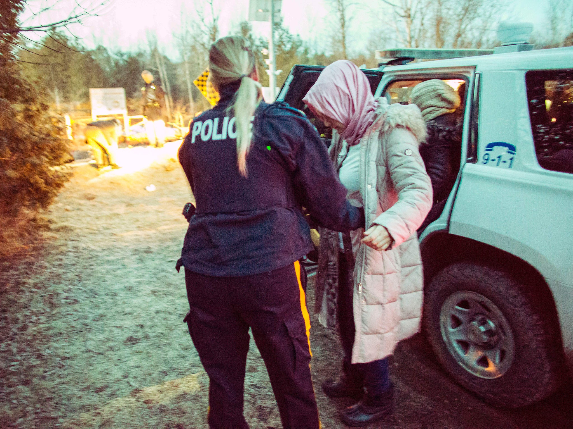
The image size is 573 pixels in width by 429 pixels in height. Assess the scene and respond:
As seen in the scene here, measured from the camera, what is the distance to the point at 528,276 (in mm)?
2256

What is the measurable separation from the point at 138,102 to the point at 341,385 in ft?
76.1

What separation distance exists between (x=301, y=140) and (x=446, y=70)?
192 centimetres

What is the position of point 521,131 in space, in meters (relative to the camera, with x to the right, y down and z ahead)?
(1.28, -0.45, 2.24)

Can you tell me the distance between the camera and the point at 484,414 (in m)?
2.42

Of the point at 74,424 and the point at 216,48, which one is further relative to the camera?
the point at 74,424

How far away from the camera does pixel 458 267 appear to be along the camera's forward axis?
101 inches

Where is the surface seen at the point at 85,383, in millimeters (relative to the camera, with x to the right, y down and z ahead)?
(-1341, 1130, 2732)

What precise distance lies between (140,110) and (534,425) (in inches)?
913

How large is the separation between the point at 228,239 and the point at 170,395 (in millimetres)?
1692

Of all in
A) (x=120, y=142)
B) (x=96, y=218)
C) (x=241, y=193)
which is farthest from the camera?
(x=120, y=142)

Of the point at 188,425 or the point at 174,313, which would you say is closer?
the point at 188,425

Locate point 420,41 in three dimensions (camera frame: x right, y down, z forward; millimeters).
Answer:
(5005, -6504, 15367)

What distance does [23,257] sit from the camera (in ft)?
15.2

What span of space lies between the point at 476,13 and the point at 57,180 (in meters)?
12.5

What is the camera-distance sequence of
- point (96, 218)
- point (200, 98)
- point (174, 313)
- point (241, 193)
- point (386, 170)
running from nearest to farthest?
point (241, 193) < point (386, 170) < point (174, 313) < point (96, 218) < point (200, 98)

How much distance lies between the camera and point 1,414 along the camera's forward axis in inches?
94.8

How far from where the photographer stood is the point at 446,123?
111 inches

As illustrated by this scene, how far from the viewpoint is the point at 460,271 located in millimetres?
2543

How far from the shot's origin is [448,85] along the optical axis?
293 cm

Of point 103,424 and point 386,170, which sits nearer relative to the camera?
point 386,170

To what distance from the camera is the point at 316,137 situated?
1.52 meters

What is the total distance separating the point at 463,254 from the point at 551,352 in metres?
0.73
